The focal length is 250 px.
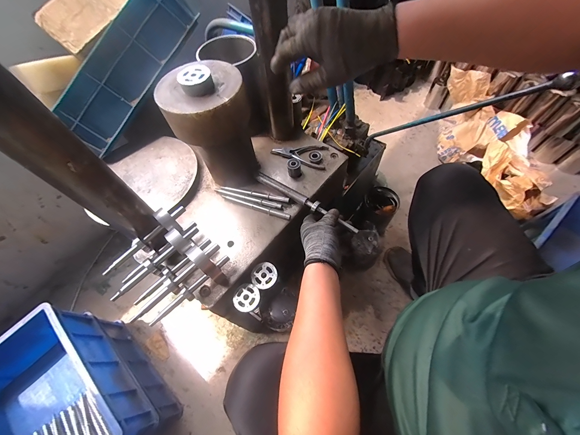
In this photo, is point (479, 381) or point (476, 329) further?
point (476, 329)

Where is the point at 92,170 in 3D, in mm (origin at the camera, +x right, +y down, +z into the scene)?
(-260, -62, 324)

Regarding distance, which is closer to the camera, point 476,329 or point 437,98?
point 476,329

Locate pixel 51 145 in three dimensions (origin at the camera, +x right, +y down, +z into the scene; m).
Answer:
(-0.265, -0.080, 0.274)

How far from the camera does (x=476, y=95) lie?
1119 mm

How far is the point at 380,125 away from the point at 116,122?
117.0 cm

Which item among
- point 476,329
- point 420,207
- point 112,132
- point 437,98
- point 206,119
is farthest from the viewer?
point 437,98

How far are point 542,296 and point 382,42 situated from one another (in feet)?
1.051

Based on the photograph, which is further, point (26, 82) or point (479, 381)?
point (26, 82)

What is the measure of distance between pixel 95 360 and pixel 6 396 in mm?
248

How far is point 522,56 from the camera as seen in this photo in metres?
0.286

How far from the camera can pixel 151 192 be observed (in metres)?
0.556

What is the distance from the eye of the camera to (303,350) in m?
0.320

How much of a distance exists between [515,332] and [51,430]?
942mm

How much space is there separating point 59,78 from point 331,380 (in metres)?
0.837

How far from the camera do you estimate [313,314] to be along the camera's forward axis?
13.81 inches

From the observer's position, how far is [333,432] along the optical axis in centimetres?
26.1

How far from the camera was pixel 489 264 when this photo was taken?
0.466 metres

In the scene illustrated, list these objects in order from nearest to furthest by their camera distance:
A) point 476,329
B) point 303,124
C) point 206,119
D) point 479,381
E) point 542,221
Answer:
point 479,381
point 476,329
point 206,119
point 303,124
point 542,221

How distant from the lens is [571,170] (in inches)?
41.12

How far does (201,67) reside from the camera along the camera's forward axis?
1.320ft

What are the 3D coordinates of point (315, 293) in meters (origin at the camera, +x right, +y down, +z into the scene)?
(0.039, 0.115, 0.371)

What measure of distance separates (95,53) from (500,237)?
0.890 meters
